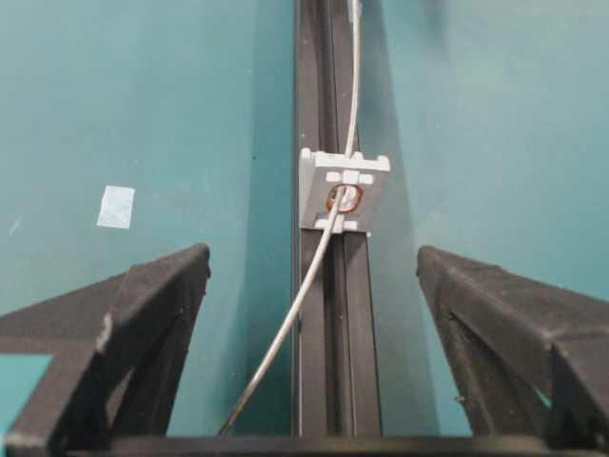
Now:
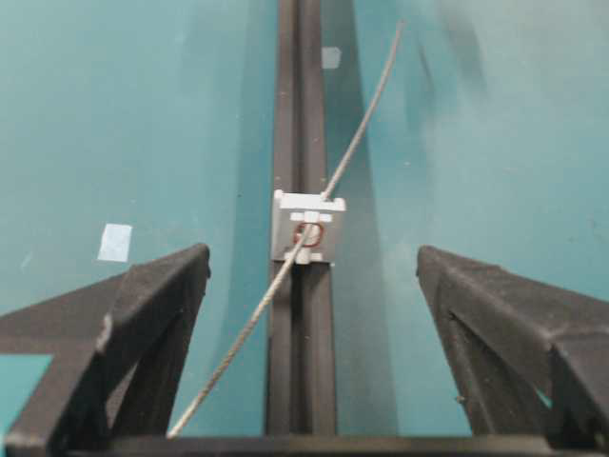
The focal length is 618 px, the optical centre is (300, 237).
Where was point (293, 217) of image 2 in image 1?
[330, 178]
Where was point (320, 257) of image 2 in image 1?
[355, 225]
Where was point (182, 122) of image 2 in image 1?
[189, 74]
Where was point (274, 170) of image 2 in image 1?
[298, 127]
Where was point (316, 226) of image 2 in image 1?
[354, 188]
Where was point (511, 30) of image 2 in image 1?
out of view
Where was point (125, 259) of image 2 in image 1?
[127, 226]
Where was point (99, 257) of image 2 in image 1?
[99, 222]
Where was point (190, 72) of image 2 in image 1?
[198, 20]
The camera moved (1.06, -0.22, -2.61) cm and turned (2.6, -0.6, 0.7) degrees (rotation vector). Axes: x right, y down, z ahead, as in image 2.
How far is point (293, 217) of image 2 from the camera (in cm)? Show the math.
In image 1: (330, 178)
Lens distortion: small
With the camera's turn undone = (330, 178) rotated by (-2.6, 0.6, -0.7) degrees = (336, 206)
Disparity in x = 336 − 293 = 43 px
Pixels from centre = 336 − 300 = 36 px
Depth = (focal length × move right − pixels from centre × move ahead) ÷ disparity = (618 × 1.06 − 36 × (-2.61)) ÷ 43 = (655.08 − (-93.96)) ÷ 43 = 749.04 ÷ 43 = 17.4 cm
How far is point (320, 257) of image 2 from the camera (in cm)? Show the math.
In image 1: (355, 225)
Lens distortion: small
With the camera's turn undone = (355, 225) rotated by (-2.6, 0.6, -0.7) degrees = (362, 252)
Disparity in x = 362 − 320 = 42 px
Pixels from centre = 362 − 300 = 62 px
Depth = (focal length × move right − pixels from centre × move ahead) ÷ disparity = (618 × 1.06 − 62 × (-2.61)) ÷ 42 = (655.08 − (-161.82)) ÷ 42 = 816.9 ÷ 42 = 19.4 cm
